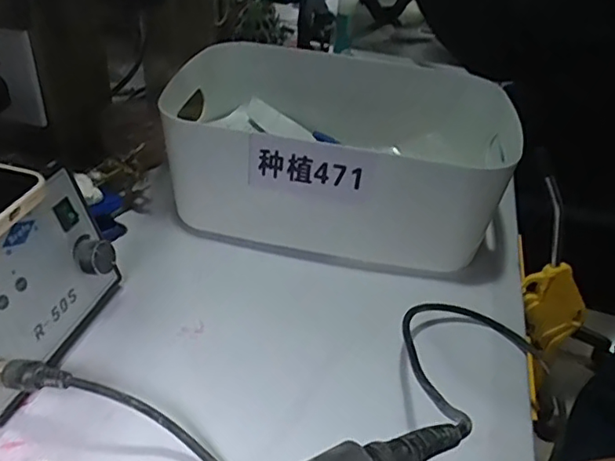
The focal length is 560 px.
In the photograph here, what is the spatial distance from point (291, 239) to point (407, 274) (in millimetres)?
105

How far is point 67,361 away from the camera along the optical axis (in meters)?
0.381

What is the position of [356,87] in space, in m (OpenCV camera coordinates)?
(0.055, -0.160, 0.631)

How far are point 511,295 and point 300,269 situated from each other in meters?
0.192

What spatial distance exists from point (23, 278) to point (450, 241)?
32.3 centimetres

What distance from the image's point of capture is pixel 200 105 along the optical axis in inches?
22.45

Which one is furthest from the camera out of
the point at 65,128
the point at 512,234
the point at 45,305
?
the point at 512,234

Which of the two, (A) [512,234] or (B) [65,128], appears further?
(A) [512,234]

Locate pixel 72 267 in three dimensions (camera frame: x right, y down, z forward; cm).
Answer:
(-16.5, 2.6, 39.5)

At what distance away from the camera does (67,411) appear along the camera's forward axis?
35.8 centimetres

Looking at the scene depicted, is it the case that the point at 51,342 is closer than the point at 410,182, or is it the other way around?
the point at 51,342

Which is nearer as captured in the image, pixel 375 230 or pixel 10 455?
pixel 10 455

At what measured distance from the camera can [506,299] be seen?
1.649 ft

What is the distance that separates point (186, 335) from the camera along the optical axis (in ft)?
1.371

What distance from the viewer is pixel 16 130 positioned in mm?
505

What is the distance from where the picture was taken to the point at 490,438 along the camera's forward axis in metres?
0.370

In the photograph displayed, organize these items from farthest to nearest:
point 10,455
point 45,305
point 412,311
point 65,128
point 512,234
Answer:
1. point 512,234
2. point 65,128
3. point 412,311
4. point 45,305
5. point 10,455

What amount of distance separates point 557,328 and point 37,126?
0.505 m

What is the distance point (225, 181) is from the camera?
0.467 meters

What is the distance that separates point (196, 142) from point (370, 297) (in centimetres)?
19.1

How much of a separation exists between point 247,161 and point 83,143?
19.7 cm

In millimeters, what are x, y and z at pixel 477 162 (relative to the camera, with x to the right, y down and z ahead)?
(167, -67, 553)

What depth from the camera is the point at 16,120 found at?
0.502m
